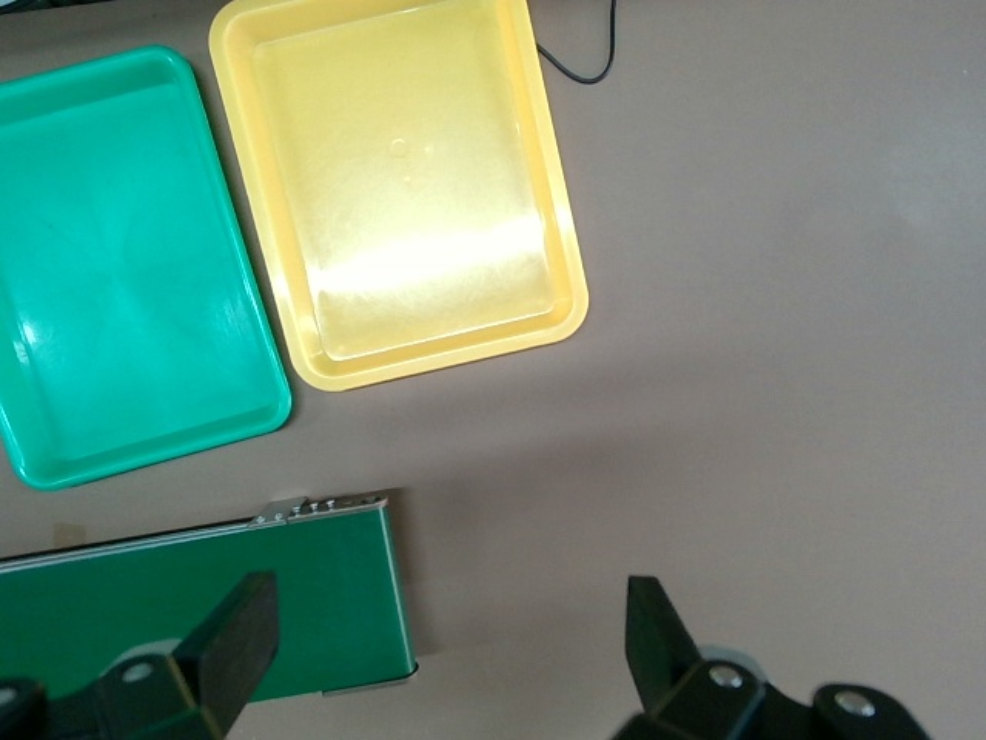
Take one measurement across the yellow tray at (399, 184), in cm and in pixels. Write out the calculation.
Actual size ~ 26.5 cm
Opposite edges: (250, 204), (554, 139)
Apparent size = sqrt((554 - 250)**2 + (204 - 139)**2) = 311 px
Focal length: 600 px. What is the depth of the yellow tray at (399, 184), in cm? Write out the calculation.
Distance from the camera = focal length * actual size / apparent size = 600 * 26.5 / 311 = 51.1 cm
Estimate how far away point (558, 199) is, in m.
0.514
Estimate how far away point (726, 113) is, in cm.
53.5
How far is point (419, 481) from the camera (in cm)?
55.8
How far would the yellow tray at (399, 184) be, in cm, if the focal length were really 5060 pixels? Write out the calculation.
Distance from the camera = focal length * actual size / apparent size = 5060 * 26.5 / 311 = 431.2 cm
